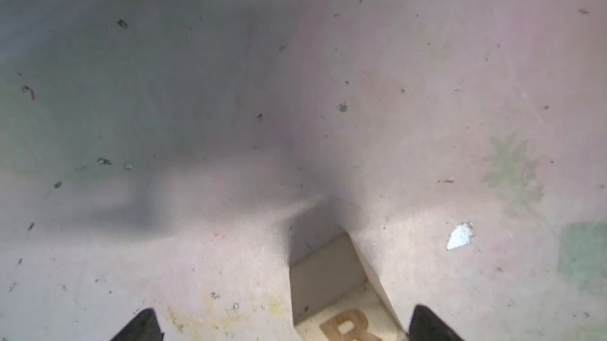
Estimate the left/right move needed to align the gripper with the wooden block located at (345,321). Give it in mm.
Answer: Right: 20 millimetres
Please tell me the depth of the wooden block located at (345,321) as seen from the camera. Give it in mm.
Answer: About 92 millimetres
